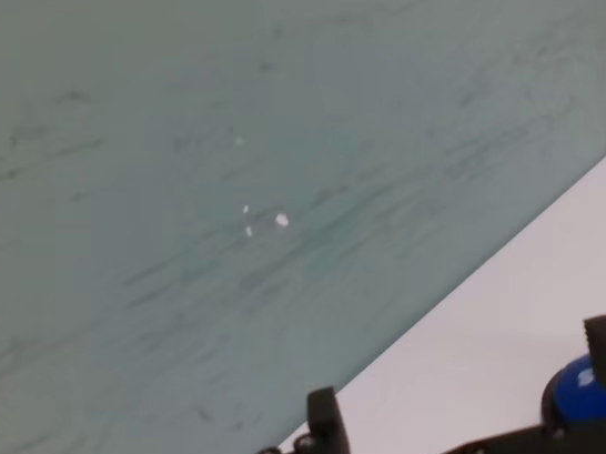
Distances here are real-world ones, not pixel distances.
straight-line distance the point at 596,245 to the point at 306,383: 24.3 centimetres
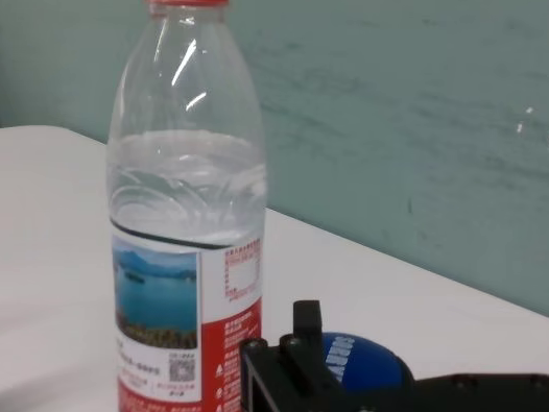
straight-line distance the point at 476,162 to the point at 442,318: 12.0 centimetres
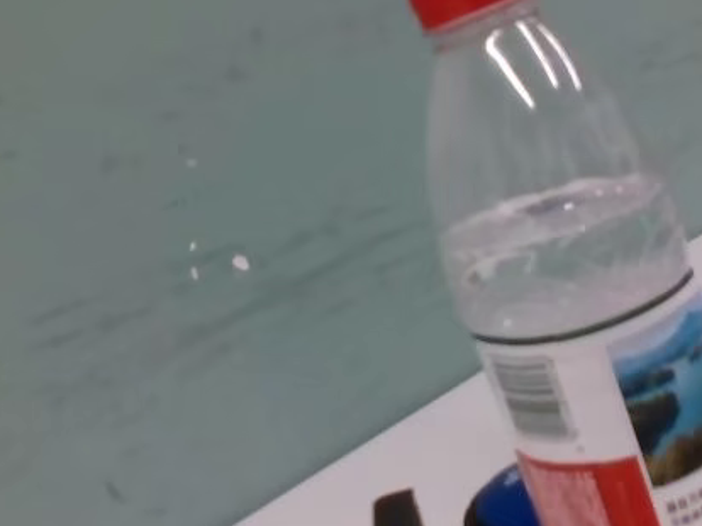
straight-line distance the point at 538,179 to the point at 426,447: 30.7 centimetres
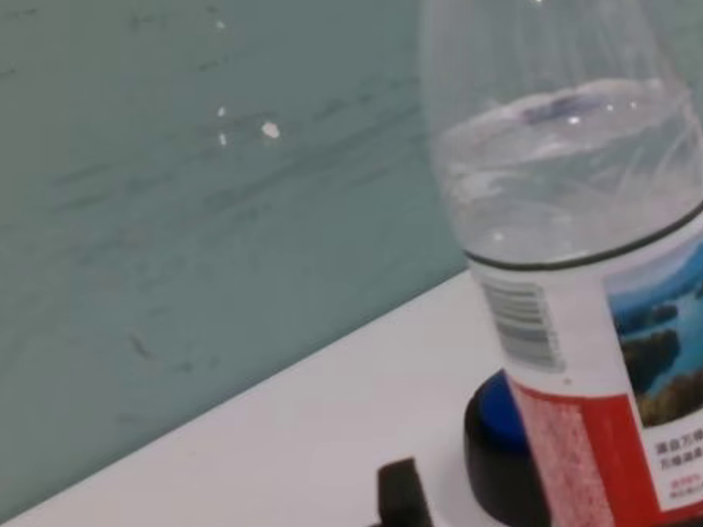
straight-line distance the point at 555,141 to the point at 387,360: 29.2 centimetres
